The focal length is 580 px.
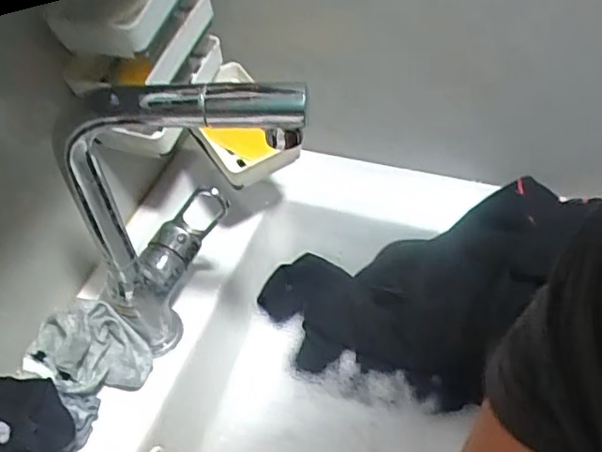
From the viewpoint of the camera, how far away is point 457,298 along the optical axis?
0.542 m

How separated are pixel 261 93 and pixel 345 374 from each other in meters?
0.355

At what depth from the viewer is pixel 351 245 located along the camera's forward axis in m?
0.620

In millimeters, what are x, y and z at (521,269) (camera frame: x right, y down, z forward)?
(179, 35, 473)

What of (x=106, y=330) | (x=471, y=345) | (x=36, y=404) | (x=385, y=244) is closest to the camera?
(x=36, y=404)

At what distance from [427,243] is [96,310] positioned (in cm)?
30.8

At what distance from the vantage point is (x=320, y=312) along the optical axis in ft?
2.037

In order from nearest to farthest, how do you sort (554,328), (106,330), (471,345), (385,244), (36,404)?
1. (554,328)
2. (36,404)
3. (106,330)
4. (471,345)
5. (385,244)

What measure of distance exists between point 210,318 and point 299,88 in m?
0.321

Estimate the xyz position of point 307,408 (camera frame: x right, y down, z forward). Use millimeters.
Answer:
(6, 180, 578)

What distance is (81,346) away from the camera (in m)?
0.444

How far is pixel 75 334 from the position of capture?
17.24 inches

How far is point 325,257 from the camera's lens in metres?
0.638

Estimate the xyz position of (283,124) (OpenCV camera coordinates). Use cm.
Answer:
(-0.9, -5.4, 31.2)

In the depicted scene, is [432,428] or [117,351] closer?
[117,351]

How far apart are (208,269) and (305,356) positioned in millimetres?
138

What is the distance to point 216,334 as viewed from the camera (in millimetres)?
572

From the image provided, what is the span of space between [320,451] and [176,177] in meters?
0.311

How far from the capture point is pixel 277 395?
0.584 meters

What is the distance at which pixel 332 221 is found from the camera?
0.601 meters

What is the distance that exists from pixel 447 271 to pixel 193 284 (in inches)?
9.45

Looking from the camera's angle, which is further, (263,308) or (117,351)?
(263,308)

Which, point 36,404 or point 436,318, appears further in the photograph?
point 436,318
